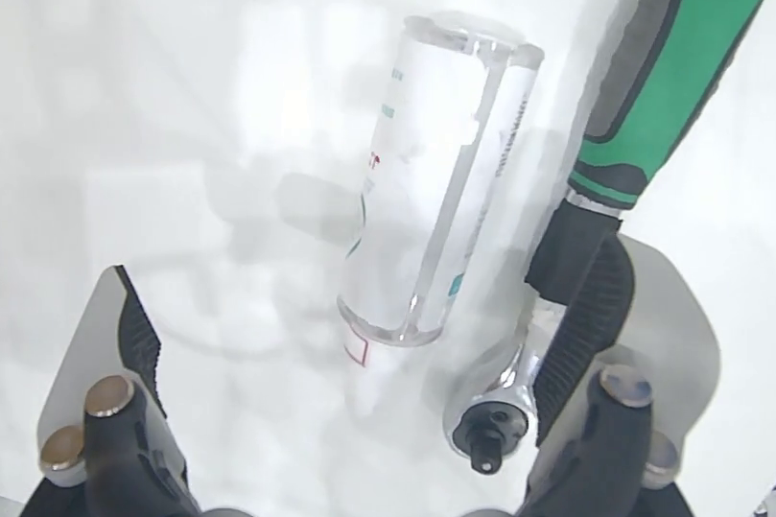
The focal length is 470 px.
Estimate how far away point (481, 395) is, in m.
0.176
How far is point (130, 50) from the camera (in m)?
0.163
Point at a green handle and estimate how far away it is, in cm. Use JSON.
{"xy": [692, 18], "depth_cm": 11.2}
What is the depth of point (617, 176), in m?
0.135
